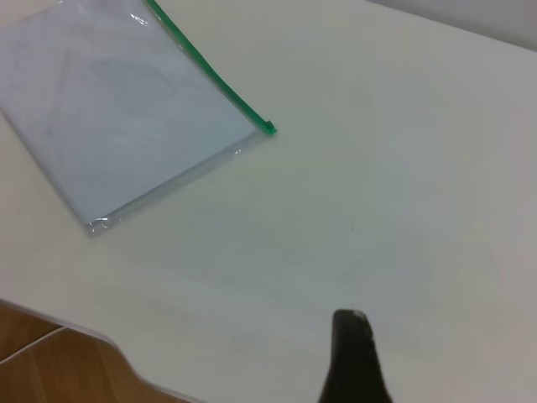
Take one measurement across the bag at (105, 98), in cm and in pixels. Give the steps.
Actual size ~ 23.7 cm
Endpoints: (25, 145), (194, 48)
Size in pixels = sqrt((194 - 25)**2 + (145 - 48)**2) = 195 px
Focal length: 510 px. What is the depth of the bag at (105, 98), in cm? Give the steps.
Distance = focal length * actual size / size in pixels = 510 * 23.7 / 195 = 62.0 cm
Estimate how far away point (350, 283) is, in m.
0.506
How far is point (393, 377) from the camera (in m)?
0.462
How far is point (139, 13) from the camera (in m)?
0.678
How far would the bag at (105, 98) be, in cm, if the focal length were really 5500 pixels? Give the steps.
Distance = focal length * actual size / size in pixels = 5500 * 23.7 / 195 = 668.5 cm
